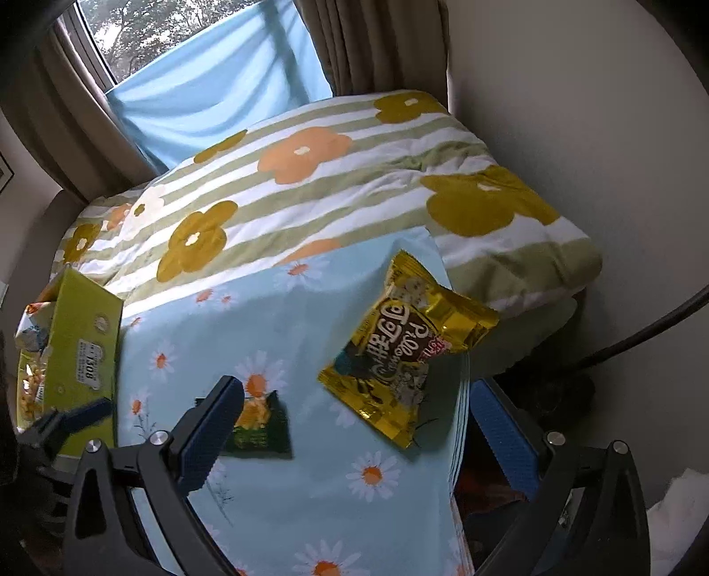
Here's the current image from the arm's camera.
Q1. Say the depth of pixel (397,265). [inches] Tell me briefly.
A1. Along the camera's viewing axis, pixel (397,265) is 7.4 inches out.

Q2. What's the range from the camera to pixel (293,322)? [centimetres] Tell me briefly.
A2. Pixel (293,322) appears at a camera distance of 24.5 centimetres.

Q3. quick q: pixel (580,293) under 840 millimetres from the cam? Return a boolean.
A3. True

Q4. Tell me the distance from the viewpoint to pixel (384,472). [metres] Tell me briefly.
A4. The range from the camera to pixel (384,472) is 0.170 metres.

